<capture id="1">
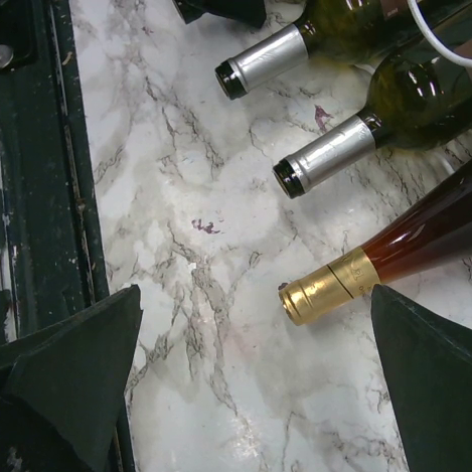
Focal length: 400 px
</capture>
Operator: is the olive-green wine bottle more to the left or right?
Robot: Right
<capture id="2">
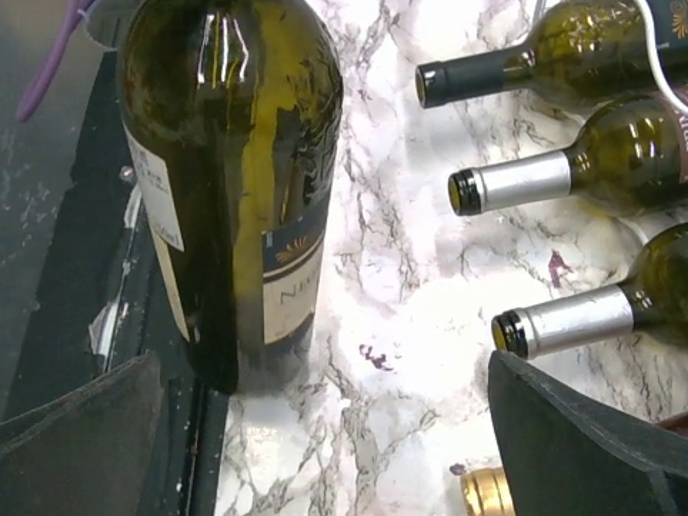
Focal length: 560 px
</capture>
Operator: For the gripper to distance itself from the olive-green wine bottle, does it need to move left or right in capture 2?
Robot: Right
